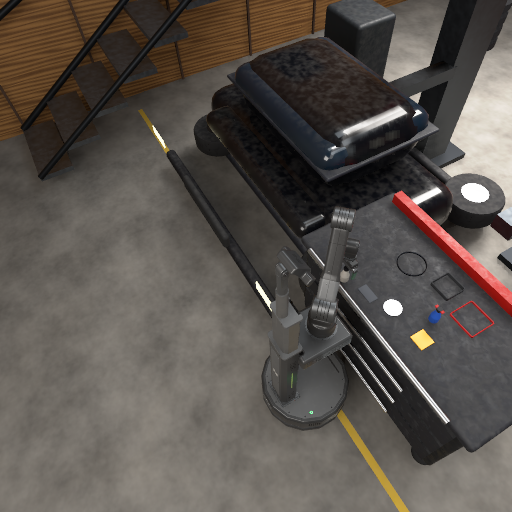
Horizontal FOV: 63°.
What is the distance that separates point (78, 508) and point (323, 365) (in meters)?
1.73

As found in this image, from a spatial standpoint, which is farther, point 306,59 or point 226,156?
point 226,156

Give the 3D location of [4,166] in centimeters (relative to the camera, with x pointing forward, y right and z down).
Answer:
(435.8, -263.1, -93.6)

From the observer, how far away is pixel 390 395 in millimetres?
2380

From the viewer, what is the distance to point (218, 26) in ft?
16.07

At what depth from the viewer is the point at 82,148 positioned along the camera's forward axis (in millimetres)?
4462

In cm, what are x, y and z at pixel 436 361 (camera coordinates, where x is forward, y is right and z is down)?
(208.8, 90.5, 52.9)

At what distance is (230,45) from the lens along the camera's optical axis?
5.14 meters

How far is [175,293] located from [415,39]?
4.59m

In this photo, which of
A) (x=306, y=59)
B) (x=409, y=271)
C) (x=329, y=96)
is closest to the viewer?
(x=409, y=271)

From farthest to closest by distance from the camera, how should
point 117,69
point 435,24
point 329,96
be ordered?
point 435,24 → point 117,69 → point 329,96

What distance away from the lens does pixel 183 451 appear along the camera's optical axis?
8.778 ft

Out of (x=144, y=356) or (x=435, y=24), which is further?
(x=435, y=24)

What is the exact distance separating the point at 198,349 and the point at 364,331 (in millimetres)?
1281

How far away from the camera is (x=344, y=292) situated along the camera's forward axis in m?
2.27

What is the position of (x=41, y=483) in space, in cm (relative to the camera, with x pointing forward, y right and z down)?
(261.0, -134.4, 142.5)

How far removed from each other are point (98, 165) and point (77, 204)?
54.2cm

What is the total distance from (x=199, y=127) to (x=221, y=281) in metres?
1.61

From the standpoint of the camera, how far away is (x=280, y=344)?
194.0 centimetres

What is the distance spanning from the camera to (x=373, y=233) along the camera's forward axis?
8.433 feet

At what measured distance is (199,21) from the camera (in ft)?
15.57

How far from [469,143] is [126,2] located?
365.0 centimetres

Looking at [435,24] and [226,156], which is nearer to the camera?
[226,156]
